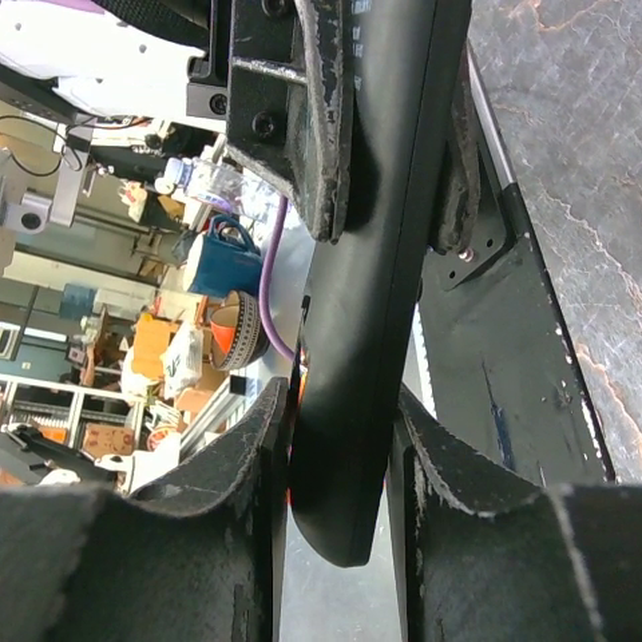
The separation between the fingertips and the remote control seen at 368,294 measures 6.0cm.
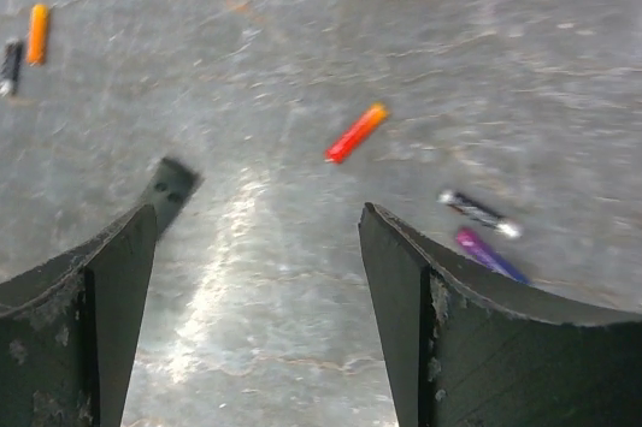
The separation between the fingertips and the red-orange battery measures 13.9cm.
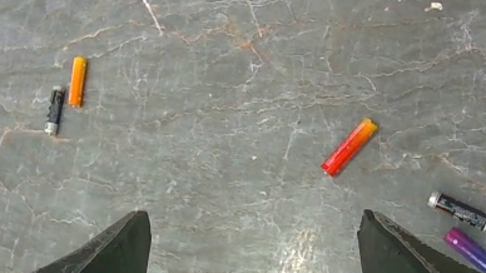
The separation between the fingertips and the purple battery seen at 480,256 measures 17.3cm.
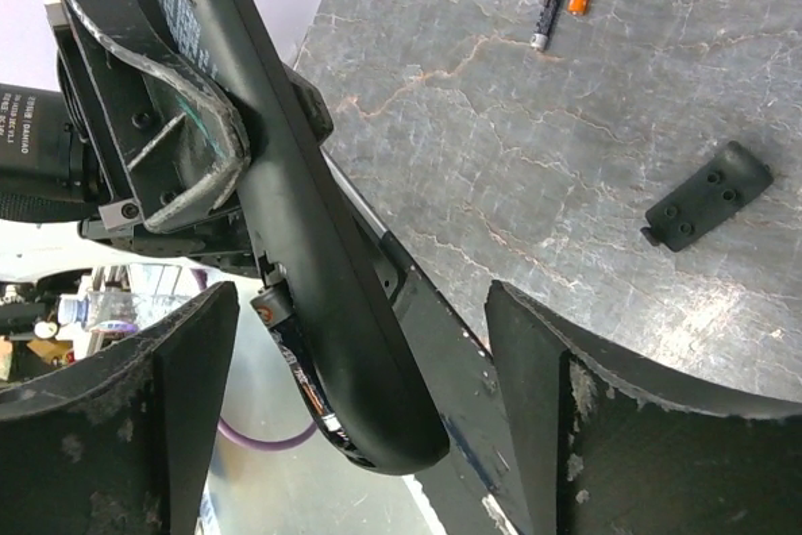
The separation between the fingertips and the batteries seen at 547,15 measures 27.7cm.
